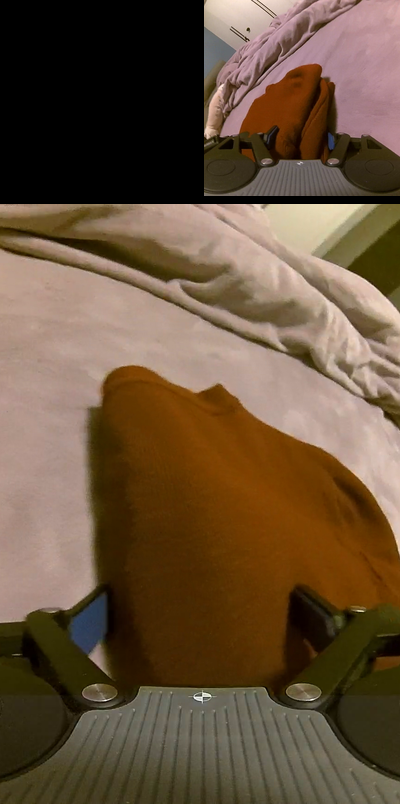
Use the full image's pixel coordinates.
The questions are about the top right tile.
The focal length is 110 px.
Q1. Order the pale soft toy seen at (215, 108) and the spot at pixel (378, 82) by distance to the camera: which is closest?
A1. spot at pixel (378, 82)

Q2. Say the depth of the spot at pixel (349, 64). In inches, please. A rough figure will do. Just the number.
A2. 7

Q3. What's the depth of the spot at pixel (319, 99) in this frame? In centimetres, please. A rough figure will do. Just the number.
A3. 14

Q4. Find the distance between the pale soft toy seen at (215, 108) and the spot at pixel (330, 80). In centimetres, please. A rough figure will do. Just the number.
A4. 101

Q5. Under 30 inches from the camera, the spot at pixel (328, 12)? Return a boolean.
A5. true

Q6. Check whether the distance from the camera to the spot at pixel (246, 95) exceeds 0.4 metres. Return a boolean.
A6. true

